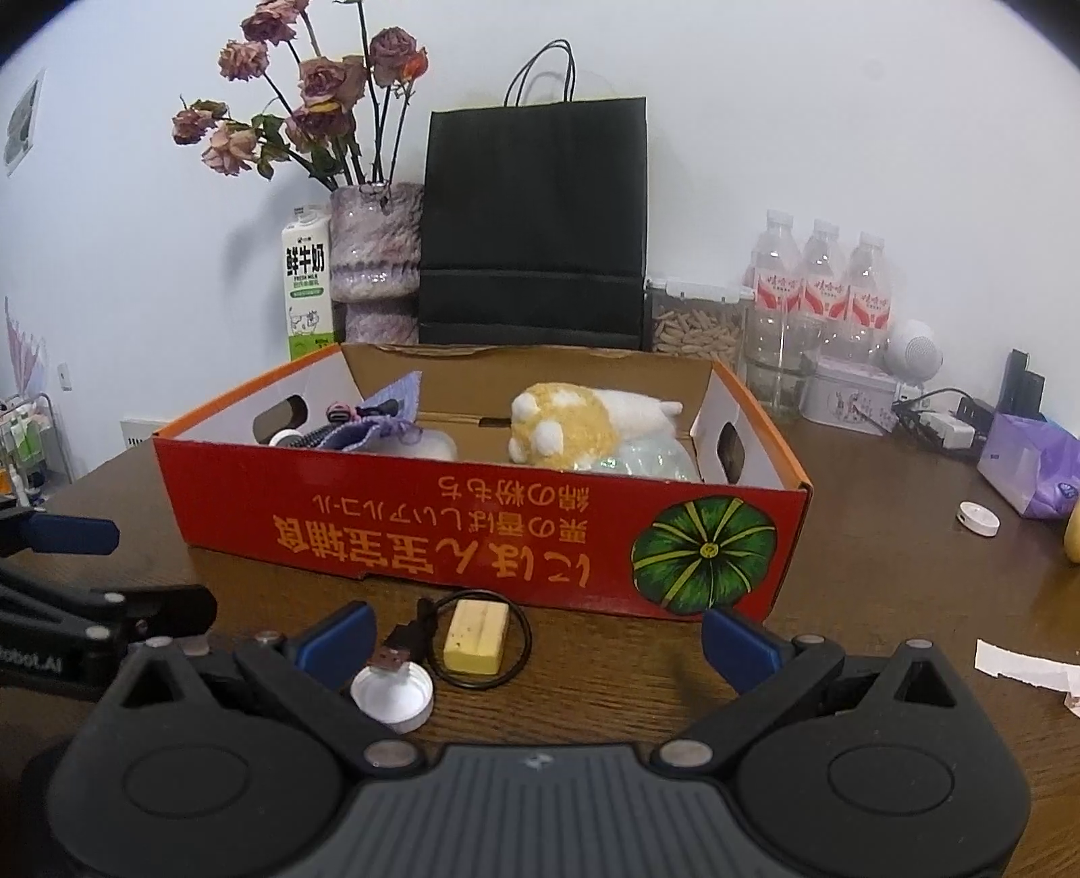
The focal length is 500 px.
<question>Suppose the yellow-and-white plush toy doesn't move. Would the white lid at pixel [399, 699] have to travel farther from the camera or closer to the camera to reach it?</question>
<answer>farther</answer>
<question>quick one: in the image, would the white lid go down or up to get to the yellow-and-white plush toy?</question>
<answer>up</answer>
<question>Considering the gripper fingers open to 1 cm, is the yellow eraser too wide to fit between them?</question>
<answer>yes</answer>
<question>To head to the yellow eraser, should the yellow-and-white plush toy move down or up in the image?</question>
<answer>down</answer>
